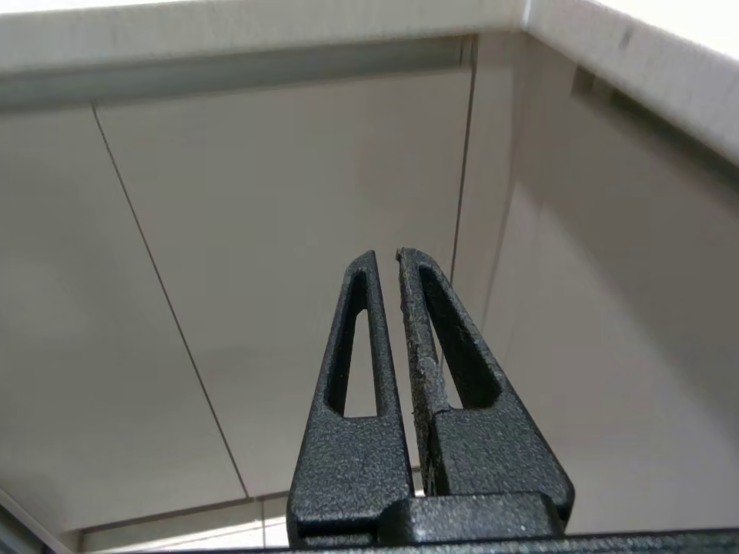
estimated depth of point (443,214): 510 mm
the cabinet doors @ (292,268) ↔ point (579,470) distance: 339 mm
proximity winner point (662,414) vs the cabinet doors @ (292,268): point (662,414)
point (28,475) range from camera: 661 mm
distance from point (443,214) to point (645,235): 218 mm
farther of point (645,235) and point (22,478): point (22,478)
farther from camera (point (579,470) vs point (686,285)): point (579,470)
distance between point (662,414) and point (22,478): 773 mm
